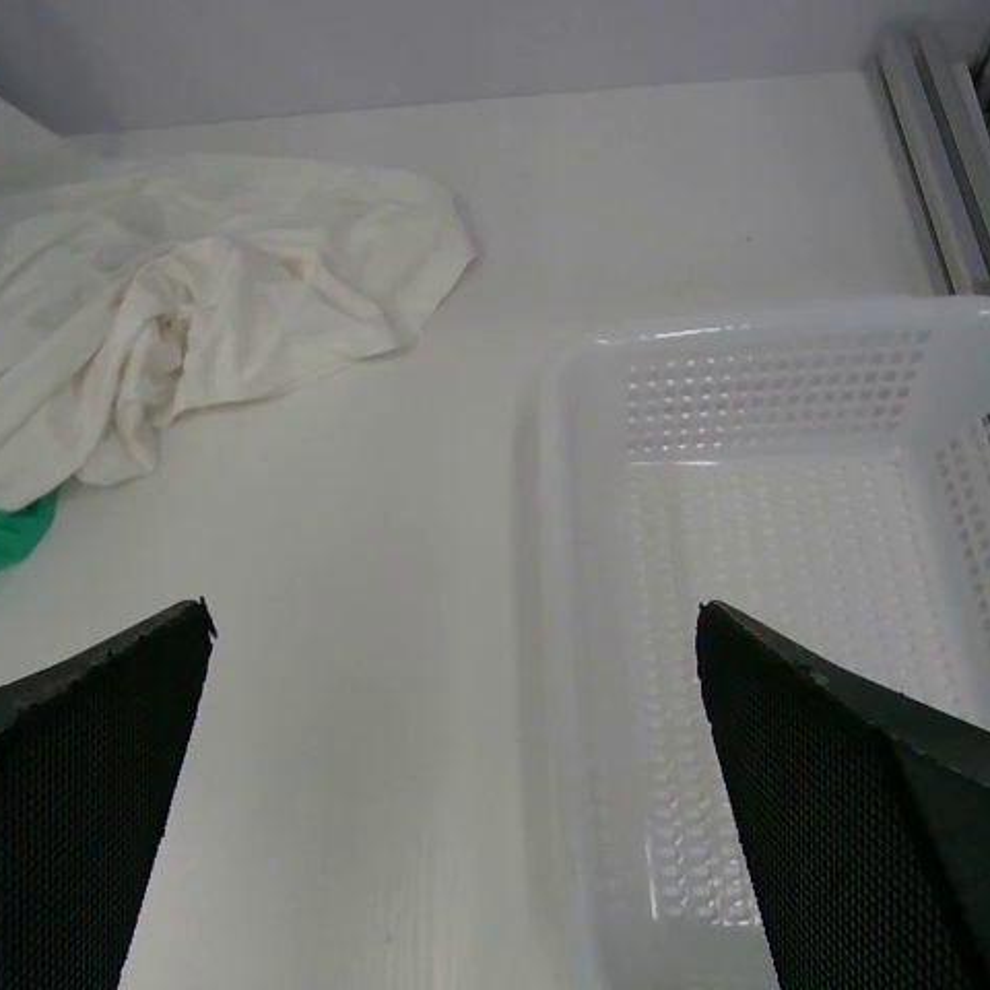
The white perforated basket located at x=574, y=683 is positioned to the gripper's right.
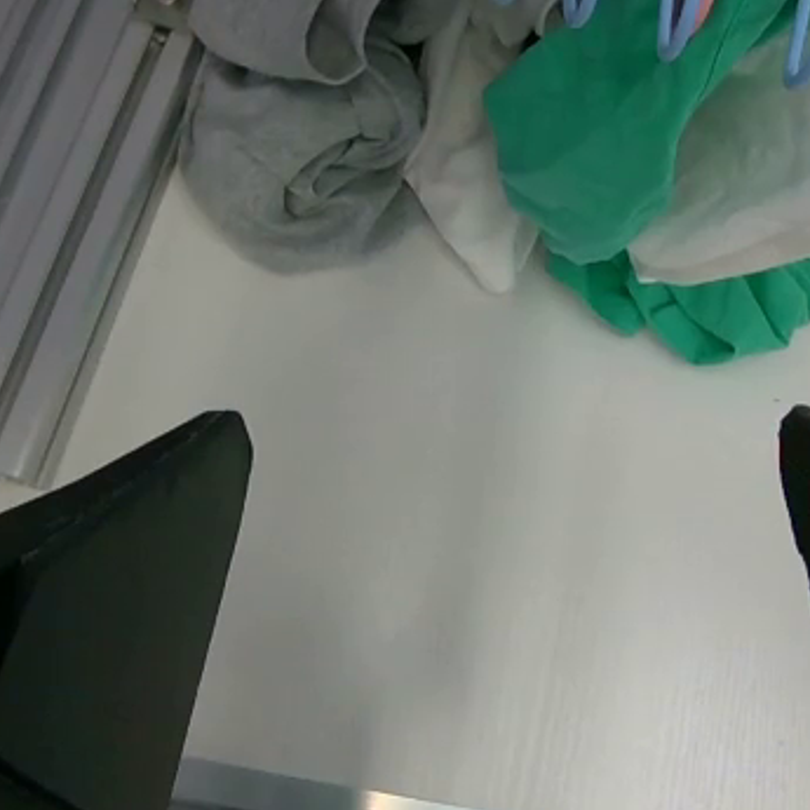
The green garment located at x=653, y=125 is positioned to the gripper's right.
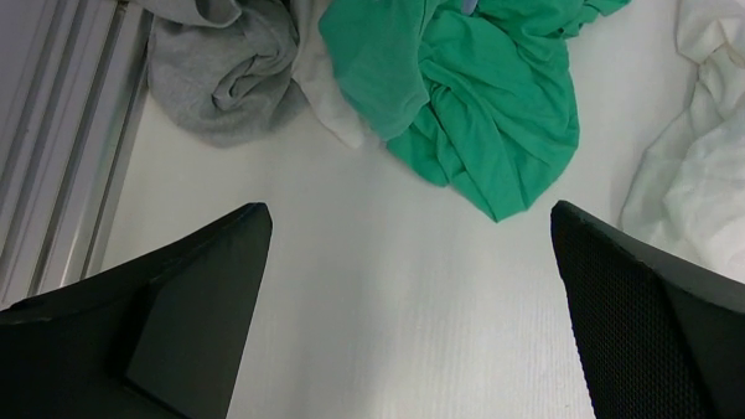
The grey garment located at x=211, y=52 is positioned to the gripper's left.
